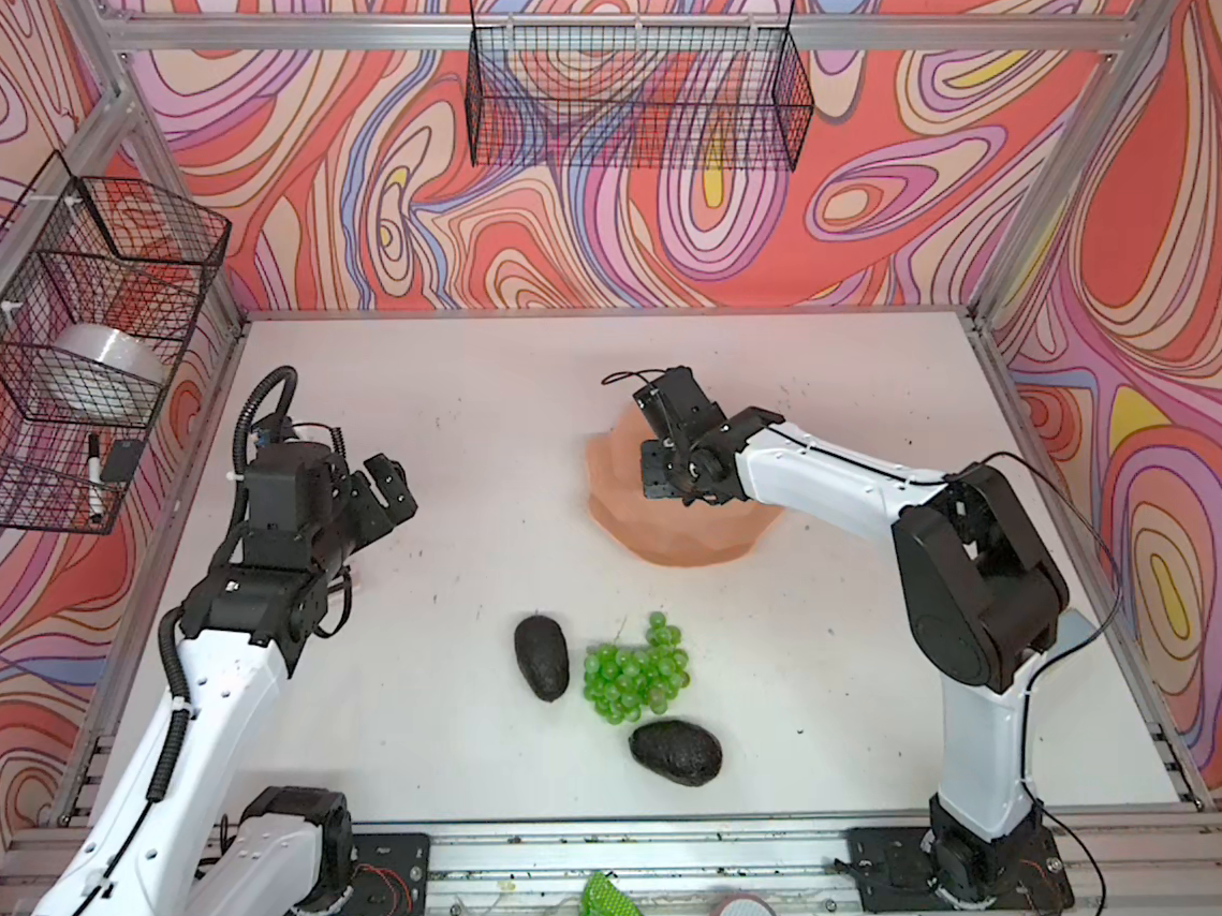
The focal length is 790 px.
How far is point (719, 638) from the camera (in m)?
0.906
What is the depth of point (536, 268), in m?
1.215
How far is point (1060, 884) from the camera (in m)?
0.748
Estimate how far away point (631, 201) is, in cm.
113.7
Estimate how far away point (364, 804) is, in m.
0.835
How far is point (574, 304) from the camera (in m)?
1.274
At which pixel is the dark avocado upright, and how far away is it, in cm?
(542, 652), 84.0 cm
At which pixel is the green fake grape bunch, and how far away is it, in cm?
(623, 684), 80.5 cm
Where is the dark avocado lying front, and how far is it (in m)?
(683, 753), 0.774 m
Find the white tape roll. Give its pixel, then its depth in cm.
(120, 359), 73.7 cm
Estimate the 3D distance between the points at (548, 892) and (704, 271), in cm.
85.5
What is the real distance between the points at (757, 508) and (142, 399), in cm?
69.1
